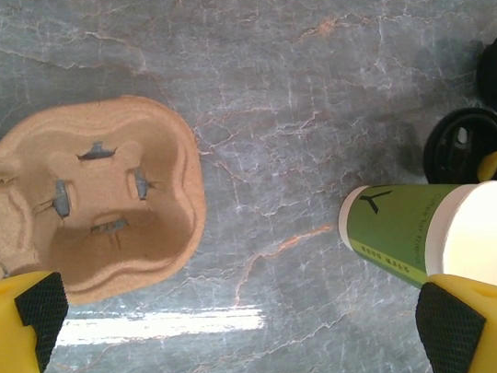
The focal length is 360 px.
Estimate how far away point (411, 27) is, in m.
0.340
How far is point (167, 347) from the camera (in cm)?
25.3
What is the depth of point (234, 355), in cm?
27.5
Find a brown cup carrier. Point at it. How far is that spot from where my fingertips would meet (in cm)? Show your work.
Where the fingertips would meet: at (241, 290), depth ~ 9.4 cm
Brown cup carrier: at (86, 202), depth ~ 22.6 cm
Forward = object depth - fingertip depth = 22.6 - 9.4 = 13.2 cm
Right of the fingertips ~ -9.5 cm
Down from the fingertips ~ -0.6 cm
Total distance = sqrt(forward**2 + right**2 + down**2) = sqrt(13.2**2 + (-9.5)**2 + (-0.6)**2) = 16.3 cm
